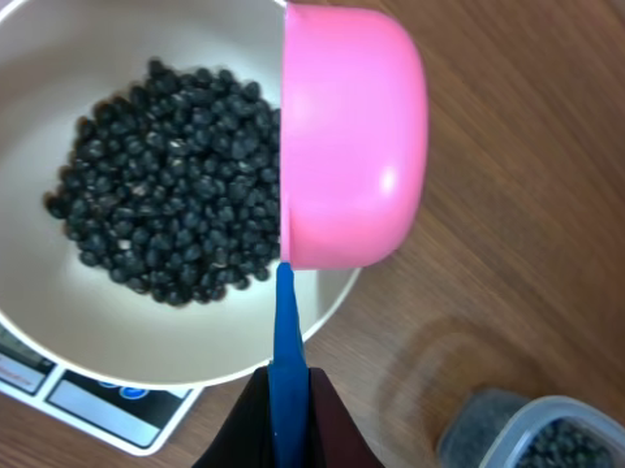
**Question:** depth from camera for the point at (400, 372)
Report lengths in cm.
**Answer:** ~32.3 centimeters

**Question:** depth from camera for the point at (223, 346)
Report lengths in cm.
**Answer:** ~19.6 centimeters

**Question:** depth from camera for the point at (152, 404)
Report lengths in cm.
**Answer:** ~24.8 centimeters

**Question:** depth from camera for the point at (208, 260)
Report lengths in cm.
**Answer:** ~22.0 centimeters

